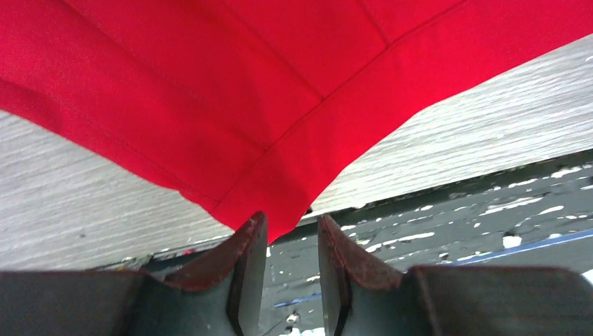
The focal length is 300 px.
Q: what depth is point (x=240, y=285) at
A: 7.5 cm.
Q: closer to camera: point (x=470, y=76) or point (x=111, y=31)?
A: Point (x=111, y=31).
Q: Could you work out the distance between point (x=463, y=224) and point (x=156, y=75)?
A: 21.3 cm.
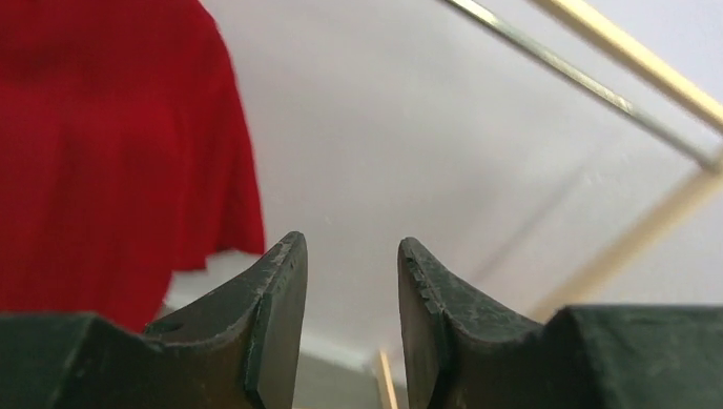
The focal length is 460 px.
Q: what depth is point (x=246, y=339) at
A: 7.7 cm.
Q: Could you work out the distance between point (x=246, y=339) and point (x=274, y=261)?
A: 4.0 cm.
